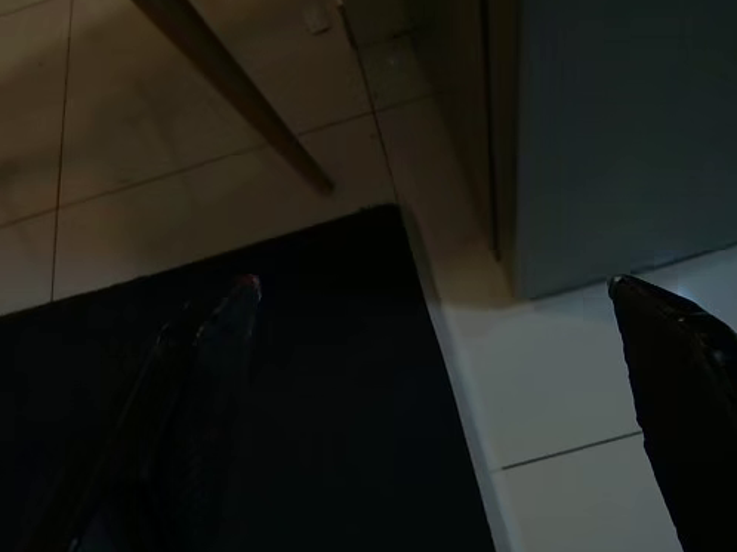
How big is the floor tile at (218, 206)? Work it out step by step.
Real size ~ 49.6 cm
Edge pixels: (57, 255), (382, 157)
Size in the image = sqrt((382 - 57)**2 + (255 - 157)**2) = 339 px
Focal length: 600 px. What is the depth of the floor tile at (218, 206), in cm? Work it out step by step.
Distance = focal length * real size / size in the image = 600 * 49.6 / 339 = 87.8 cm
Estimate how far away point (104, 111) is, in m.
0.977
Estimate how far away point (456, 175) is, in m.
0.831
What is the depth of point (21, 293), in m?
0.867
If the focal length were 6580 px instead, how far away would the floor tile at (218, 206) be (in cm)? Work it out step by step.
Distance = focal length * real size / size in the image = 6580 * 49.6 / 339 = 962.7 cm
